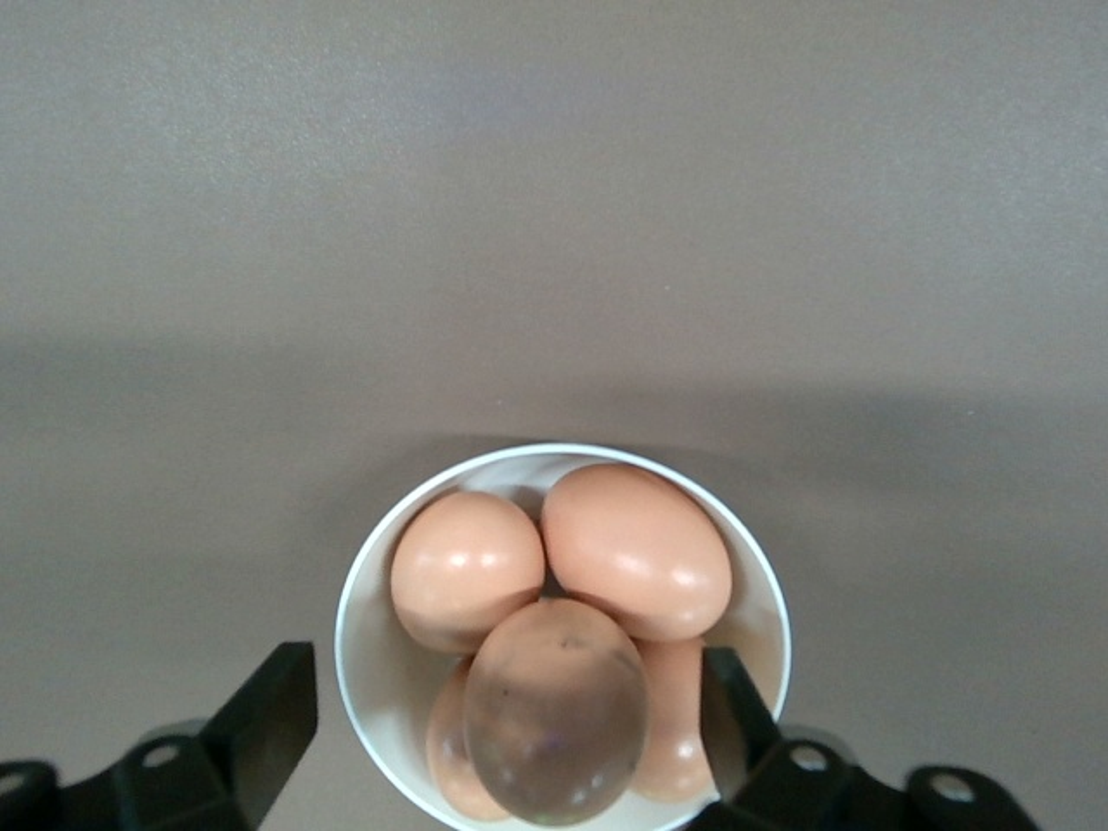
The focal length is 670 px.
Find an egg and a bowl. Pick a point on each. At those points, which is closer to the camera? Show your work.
Egg: at (632, 549), depth: about 15.9 cm
Bowl: at (390, 679), depth: about 18.9 cm
Comparison: 15.9 < 18.9
Answer: egg
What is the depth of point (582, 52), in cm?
18.4
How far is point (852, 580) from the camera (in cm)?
21.4
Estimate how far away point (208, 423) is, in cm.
20.8
